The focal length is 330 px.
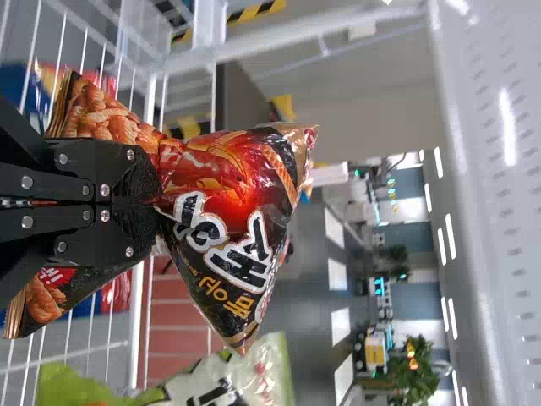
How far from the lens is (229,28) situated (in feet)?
6.111

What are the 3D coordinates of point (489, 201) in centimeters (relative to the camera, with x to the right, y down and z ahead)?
(17.8, 0.1, 27.2)

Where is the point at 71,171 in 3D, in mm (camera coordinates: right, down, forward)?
(-72, -11, 118)

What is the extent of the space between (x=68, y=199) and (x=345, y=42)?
5.434 feet

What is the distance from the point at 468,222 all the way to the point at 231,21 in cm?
193.5

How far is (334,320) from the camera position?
18.084 feet

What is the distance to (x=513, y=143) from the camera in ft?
0.903

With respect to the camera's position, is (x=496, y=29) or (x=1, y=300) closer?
(x=1, y=300)

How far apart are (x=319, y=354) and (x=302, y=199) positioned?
3674mm

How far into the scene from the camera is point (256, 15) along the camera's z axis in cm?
180.6

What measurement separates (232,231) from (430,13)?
1.005ft

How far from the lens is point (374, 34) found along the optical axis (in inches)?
58.89

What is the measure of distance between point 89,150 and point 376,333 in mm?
7970

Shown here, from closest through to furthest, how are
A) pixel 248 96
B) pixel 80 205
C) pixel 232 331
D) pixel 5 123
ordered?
pixel 5 123
pixel 80 205
pixel 232 331
pixel 248 96

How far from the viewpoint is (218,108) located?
106.7 centimetres

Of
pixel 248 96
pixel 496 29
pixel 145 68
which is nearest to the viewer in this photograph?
pixel 496 29

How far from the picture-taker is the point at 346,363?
5950 mm

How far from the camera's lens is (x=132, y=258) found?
0.155m

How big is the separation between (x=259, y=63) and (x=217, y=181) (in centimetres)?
159.0

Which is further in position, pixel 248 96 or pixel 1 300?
pixel 248 96

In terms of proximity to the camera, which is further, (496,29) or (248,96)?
(248,96)

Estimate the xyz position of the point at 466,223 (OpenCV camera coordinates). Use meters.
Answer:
(0.160, 0.019, 0.275)

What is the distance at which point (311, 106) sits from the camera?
158.6cm
